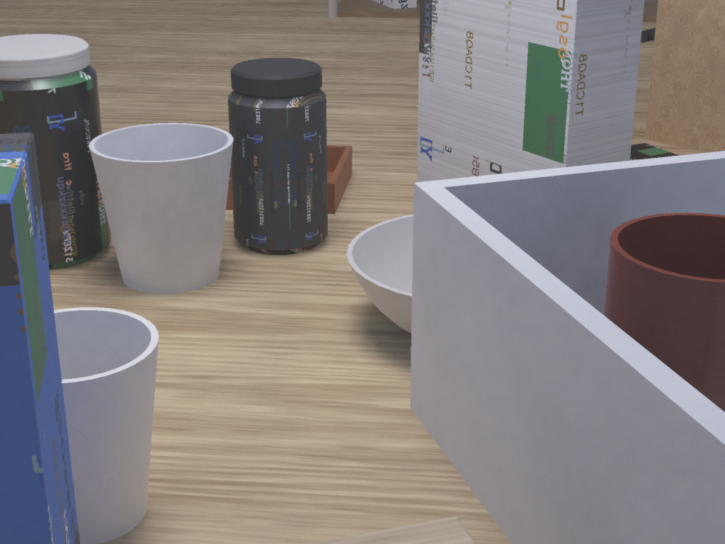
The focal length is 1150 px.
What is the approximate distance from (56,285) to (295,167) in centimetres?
17.1

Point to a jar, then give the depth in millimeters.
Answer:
[278, 155], 750 millimeters

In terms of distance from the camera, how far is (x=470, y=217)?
49.7 centimetres

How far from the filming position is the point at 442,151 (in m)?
0.837

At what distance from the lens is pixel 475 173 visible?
0.812 metres

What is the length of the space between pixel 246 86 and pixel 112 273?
0.150 m

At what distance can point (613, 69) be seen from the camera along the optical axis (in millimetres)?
733

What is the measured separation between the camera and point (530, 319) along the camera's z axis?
43.5 cm

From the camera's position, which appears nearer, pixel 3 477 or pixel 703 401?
pixel 3 477

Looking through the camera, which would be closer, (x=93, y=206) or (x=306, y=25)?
(x=93, y=206)

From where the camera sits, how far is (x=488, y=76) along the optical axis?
77.8cm

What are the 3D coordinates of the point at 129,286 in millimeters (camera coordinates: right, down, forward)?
(-148, 9, 731)

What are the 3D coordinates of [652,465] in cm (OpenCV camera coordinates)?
(9.1, 6.1, 36.1)

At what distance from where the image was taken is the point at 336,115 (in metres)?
1.130

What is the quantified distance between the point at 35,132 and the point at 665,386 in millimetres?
485

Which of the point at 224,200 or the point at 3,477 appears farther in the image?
the point at 224,200

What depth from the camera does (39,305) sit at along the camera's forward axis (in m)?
0.341

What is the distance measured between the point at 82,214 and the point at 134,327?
27.9 centimetres
